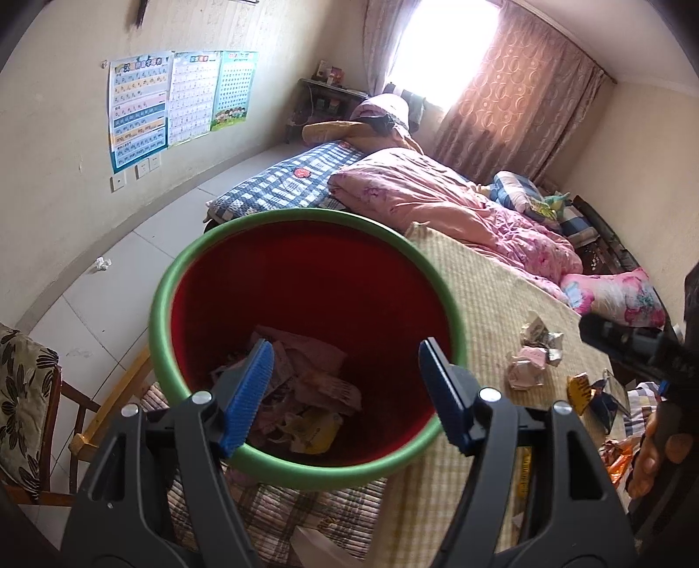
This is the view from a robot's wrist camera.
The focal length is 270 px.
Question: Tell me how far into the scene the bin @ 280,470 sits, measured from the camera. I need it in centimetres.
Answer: Depth: 9.9 cm.

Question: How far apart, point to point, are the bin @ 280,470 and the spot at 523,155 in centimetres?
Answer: About 306.8 cm, straight-line.

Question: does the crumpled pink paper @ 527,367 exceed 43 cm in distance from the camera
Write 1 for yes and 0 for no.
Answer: 0

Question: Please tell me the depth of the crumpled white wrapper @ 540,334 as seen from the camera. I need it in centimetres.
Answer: Its depth is about 29.6 cm.

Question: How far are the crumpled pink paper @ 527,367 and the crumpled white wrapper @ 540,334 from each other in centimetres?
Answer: My estimate is 10.5 cm.

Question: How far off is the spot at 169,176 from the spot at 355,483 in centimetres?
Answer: Around 176.6 cm, point to point.

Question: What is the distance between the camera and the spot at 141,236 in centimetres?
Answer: Depth: 116.8 cm.

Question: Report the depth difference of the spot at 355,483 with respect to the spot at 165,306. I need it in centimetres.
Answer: -2.8 cm.

